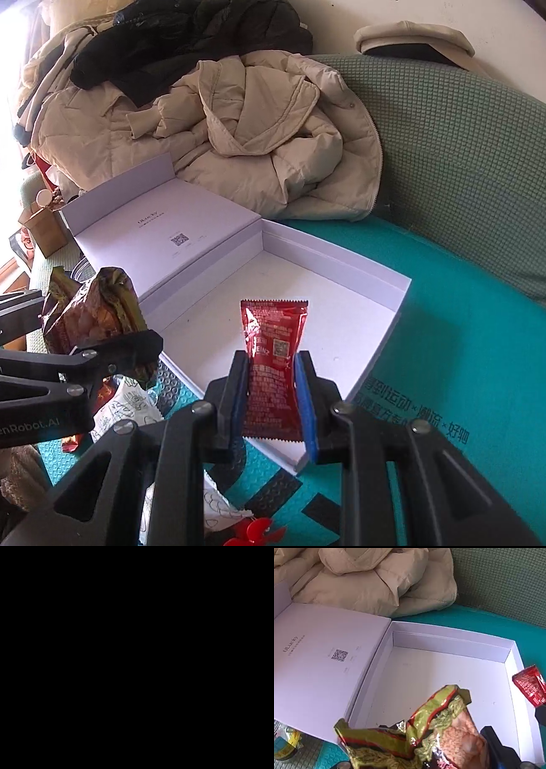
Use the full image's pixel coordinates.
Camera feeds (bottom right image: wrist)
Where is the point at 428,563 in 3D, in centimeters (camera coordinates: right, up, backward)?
(3.8, 23.6, -43.2)

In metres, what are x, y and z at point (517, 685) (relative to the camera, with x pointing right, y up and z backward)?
(0.085, -0.020, -0.133)

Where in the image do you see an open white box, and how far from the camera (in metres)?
(442, 677), 0.308 metres

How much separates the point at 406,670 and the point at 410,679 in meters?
0.018

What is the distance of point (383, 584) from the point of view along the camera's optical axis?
0.371 meters

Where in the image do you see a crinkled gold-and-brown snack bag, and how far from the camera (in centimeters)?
(429, 764), 7.0 centimeters

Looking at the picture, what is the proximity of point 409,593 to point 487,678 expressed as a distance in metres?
0.258

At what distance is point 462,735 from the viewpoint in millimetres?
71

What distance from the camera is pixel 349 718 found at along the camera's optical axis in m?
0.191

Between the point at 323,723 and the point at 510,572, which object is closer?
the point at 323,723

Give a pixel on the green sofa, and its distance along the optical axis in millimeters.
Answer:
[535,572], 377 millimeters

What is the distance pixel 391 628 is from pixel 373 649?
77 millimetres

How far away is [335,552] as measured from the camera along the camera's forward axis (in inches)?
11.79

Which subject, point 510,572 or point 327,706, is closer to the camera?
point 327,706

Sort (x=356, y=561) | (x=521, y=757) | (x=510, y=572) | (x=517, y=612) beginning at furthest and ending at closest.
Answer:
(x=517, y=612) → (x=510, y=572) → (x=356, y=561) → (x=521, y=757)

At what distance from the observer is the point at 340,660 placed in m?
0.242

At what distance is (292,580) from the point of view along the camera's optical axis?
312 millimetres

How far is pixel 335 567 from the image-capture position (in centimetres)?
32.3

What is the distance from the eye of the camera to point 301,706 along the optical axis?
0.188m

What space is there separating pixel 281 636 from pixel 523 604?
1.854 feet
